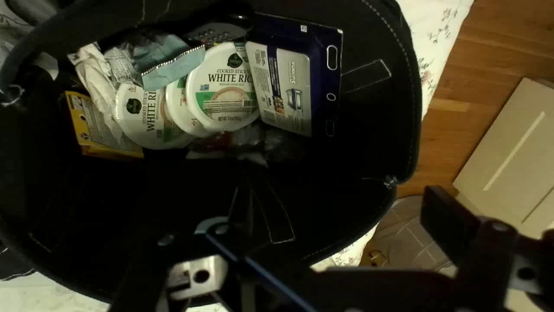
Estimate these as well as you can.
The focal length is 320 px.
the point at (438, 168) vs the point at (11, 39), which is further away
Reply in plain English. The point at (438, 168), by depth.
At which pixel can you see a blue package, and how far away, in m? (298, 78), 0.384 meters
